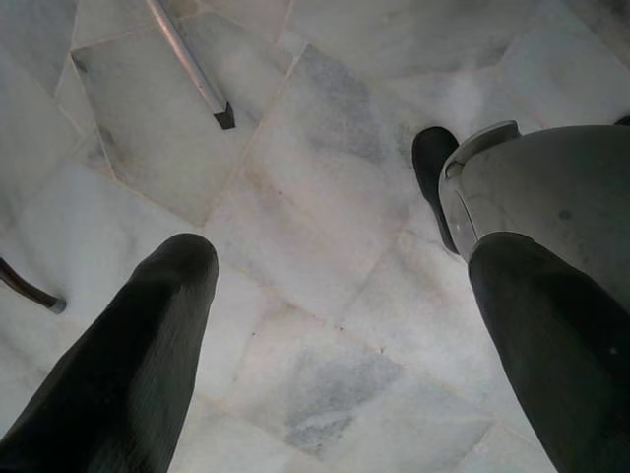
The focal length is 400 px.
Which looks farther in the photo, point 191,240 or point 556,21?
point 556,21

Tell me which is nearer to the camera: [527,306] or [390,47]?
[527,306]

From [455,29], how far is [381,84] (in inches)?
4.54

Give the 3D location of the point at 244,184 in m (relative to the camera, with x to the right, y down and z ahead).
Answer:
(-0.111, -0.084, 0.594)

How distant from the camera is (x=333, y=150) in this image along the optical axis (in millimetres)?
570

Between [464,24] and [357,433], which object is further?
[357,433]

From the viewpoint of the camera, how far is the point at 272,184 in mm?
590

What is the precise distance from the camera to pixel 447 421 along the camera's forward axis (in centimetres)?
64.1

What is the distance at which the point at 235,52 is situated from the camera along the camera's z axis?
551mm

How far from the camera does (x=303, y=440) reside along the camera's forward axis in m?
0.679

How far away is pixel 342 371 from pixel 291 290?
0.515 feet

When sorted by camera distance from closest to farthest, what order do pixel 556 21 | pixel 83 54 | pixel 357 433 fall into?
pixel 556 21 < pixel 83 54 < pixel 357 433

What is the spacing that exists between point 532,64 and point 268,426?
2.236 feet

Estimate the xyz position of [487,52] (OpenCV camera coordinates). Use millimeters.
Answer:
(222, -247, 517)

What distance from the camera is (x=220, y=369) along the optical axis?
665mm

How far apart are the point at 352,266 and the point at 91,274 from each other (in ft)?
1.445

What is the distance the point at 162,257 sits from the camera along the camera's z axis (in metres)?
0.085

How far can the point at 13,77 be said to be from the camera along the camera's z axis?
0.596 meters

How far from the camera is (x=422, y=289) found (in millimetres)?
599

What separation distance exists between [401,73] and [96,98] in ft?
1.474

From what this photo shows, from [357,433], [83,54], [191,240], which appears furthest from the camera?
[357,433]

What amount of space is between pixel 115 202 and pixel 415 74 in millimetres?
493

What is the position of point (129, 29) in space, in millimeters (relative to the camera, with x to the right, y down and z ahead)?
(-271, -302, 557)
